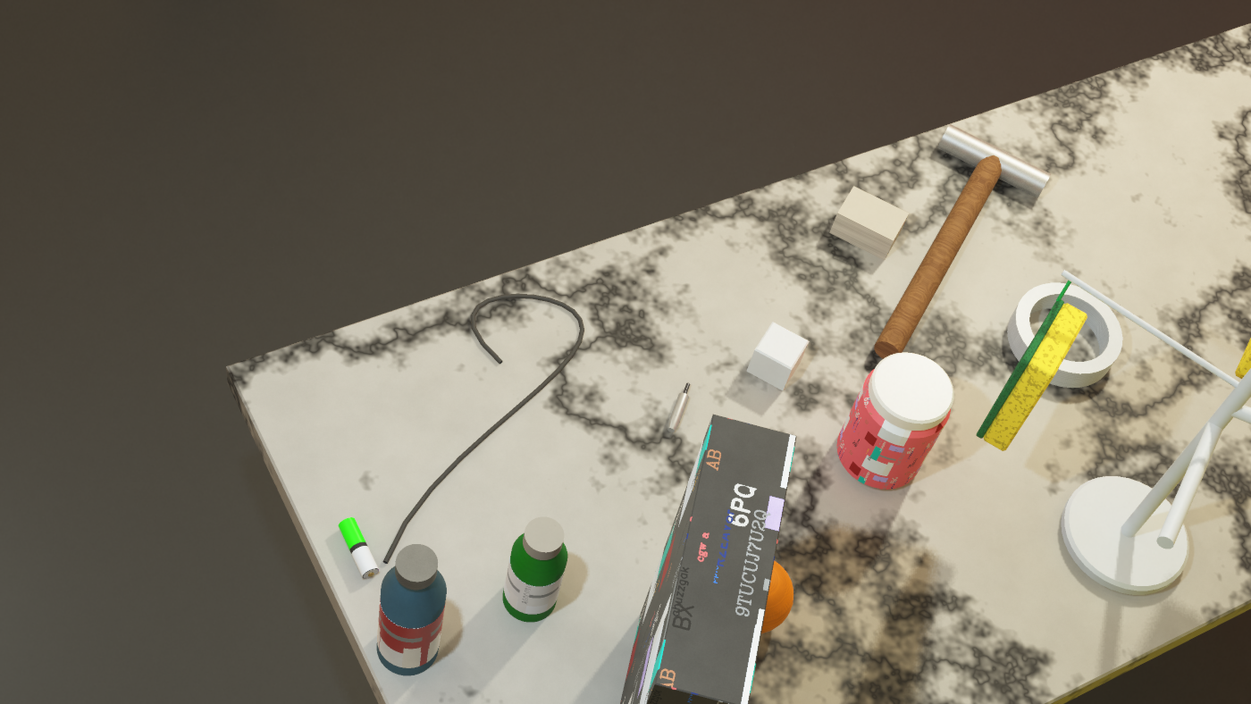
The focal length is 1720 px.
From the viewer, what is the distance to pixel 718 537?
1.081 metres

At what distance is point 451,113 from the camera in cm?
249.6

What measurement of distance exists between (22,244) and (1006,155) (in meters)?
1.299

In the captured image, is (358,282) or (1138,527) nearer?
(1138,527)

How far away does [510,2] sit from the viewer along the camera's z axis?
2.639 m

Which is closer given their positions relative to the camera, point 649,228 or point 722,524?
point 722,524

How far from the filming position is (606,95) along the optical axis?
2.562 m

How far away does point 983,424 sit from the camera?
4.500ft

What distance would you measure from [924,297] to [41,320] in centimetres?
119.5

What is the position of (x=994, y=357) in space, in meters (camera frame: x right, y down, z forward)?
(0.340, 0.005, 1.582)

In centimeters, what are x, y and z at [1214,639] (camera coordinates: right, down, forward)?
(75.3, 36.7, 219.7)

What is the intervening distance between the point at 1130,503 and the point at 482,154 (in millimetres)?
1233

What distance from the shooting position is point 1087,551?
1463 mm

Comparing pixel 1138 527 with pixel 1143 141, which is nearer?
pixel 1138 527

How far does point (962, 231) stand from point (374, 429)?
1.936 feet

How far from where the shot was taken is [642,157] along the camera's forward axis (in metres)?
2.504

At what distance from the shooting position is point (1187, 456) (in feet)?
4.495
